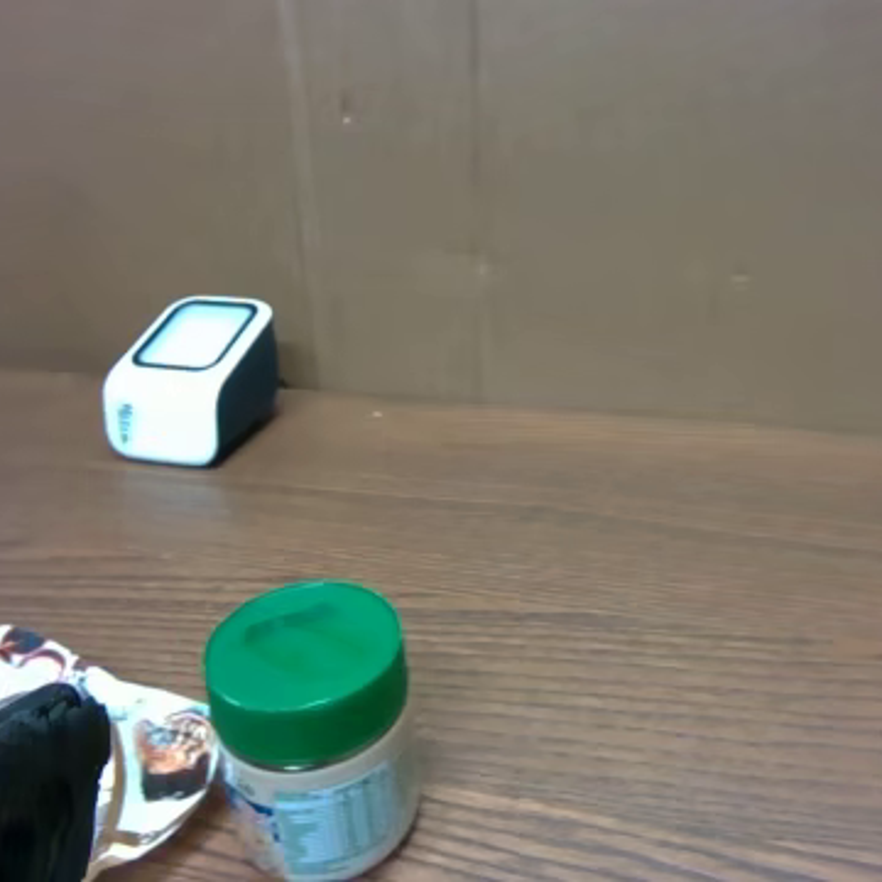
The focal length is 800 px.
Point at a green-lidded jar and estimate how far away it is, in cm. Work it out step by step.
Pixel: (305, 652)
Edge pixels: (223, 745), (409, 718)
Size in pixels = √((409 - 223)² + (745 - 718)²) = 188 px
Real size ≈ 5.9 cm
Distance = focal length · real size / size in pixels = 800 · 5.9 / 188 = 25.1 cm
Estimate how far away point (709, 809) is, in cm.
30.0
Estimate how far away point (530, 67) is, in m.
0.547
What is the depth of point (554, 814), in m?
0.299
